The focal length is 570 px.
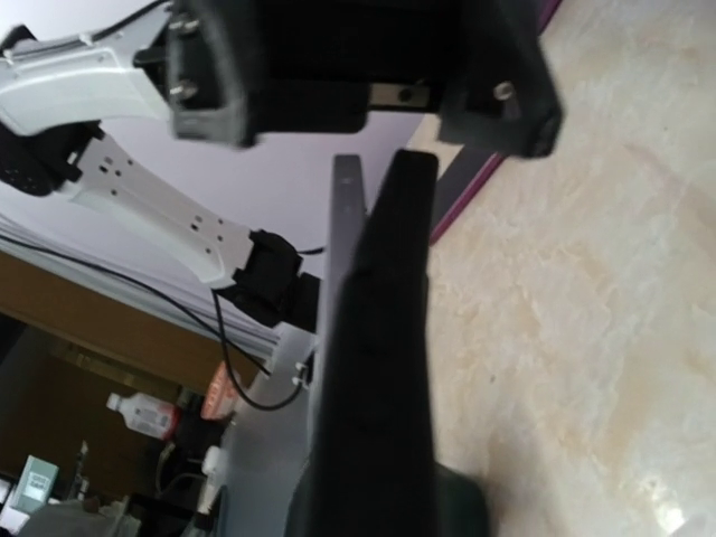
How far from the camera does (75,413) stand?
5.057 meters

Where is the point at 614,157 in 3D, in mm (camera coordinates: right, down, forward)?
(153, -65, 312)

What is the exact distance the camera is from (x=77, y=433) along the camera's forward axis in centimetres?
478.5

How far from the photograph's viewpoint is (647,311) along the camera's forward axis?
0.800 feet

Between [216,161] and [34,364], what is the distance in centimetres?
566.1

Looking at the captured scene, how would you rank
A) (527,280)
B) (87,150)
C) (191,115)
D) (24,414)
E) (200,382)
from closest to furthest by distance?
(191,115)
(527,280)
(87,150)
(200,382)
(24,414)

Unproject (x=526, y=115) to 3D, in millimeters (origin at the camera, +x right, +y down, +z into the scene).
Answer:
(48, -42, 150)

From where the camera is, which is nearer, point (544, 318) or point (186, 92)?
point (186, 92)

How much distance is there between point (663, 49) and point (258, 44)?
11.05 inches

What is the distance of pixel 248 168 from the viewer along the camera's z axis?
0.810 m

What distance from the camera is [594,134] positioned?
0.340m

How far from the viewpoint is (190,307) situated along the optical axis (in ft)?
3.033

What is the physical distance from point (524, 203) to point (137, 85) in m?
0.267

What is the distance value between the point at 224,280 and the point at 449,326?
266 millimetres

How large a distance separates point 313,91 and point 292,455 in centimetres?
51.5

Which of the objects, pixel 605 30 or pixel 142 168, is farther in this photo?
pixel 142 168

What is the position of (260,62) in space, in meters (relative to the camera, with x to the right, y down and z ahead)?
(-0.021, -0.047, 0.125)

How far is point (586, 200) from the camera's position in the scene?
322 mm

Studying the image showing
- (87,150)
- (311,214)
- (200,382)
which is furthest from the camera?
(200,382)

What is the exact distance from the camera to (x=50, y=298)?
1697 mm

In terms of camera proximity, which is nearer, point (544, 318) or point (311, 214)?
point (544, 318)

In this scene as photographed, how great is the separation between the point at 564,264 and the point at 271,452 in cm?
51.3

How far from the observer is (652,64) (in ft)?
1.007
